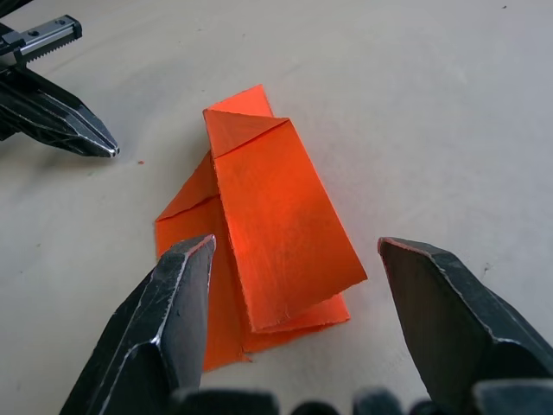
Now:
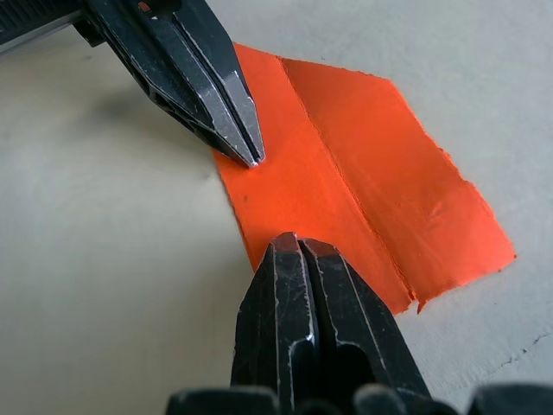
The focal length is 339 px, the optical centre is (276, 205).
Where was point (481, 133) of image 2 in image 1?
[398, 160]
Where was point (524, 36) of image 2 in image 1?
[421, 77]
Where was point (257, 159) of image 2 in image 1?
moved
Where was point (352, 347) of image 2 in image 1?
on the gripper
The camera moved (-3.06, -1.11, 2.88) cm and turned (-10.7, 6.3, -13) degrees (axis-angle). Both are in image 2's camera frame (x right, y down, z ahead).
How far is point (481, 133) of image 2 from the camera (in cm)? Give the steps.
In image 1: (398, 160)
Lens distortion: small
Corrected for the turn = (398, 160) rotated by (10.7, -6.3, 13) degrees = (375, 121)
Parallax in x = 375 - 481 = -106 px
Pixels from centre = 375 - 276 = 99 px
Depth = (focal length * move right - pixels from centre * move ahead) / parallax = (339 * (-3.06) - 99 * 2.88) / (-106) = (-1037.34 - 285.12) / (-106) = -1322.46 / (-106) = 12.5 cm
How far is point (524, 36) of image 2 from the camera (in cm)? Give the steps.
In image 1: (421, 77)
Lens distortion: small
Corrected for the turn = (421, 77) rotated by (10.7, -6.3, 13) degrees = (422, 42)
Parallax in x = 422 - 524 = -102 px
Pixels from centre = 422 - 276 = 146 px
Depth = (focal length * move right - pixels from centre * move ahead) / parallax = (339 * (-3.06) - 146 * 2.88) / (-102) = (-1037.34 - 420.48) / (-102) = -1457.82 / (-102) = 14.3 cm
